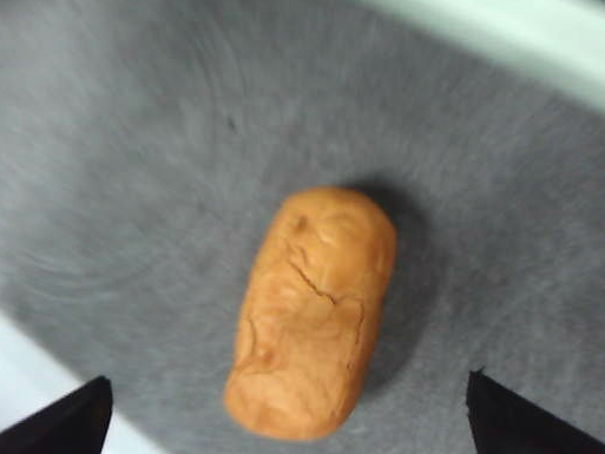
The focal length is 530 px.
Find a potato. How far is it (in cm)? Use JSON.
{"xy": [311, 313], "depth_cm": 17.2}
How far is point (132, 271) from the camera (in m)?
0.250
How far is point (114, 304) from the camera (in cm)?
25.3
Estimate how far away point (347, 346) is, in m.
0.169
